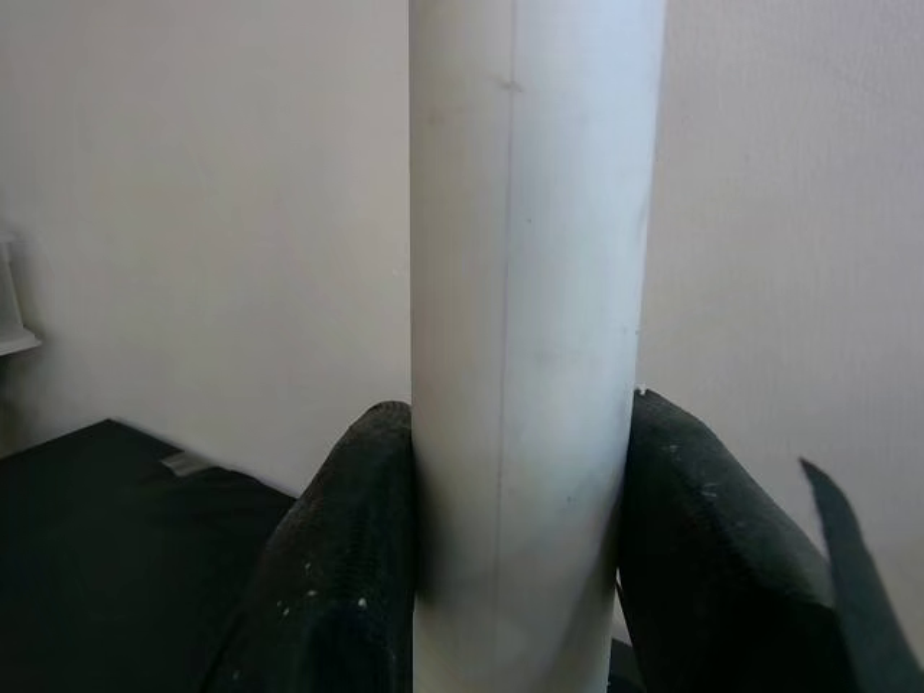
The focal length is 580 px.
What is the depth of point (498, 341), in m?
0.069
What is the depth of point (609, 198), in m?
0.067
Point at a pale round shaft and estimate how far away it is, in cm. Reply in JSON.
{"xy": [534, 93], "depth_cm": 6.4}
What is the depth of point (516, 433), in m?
0.071
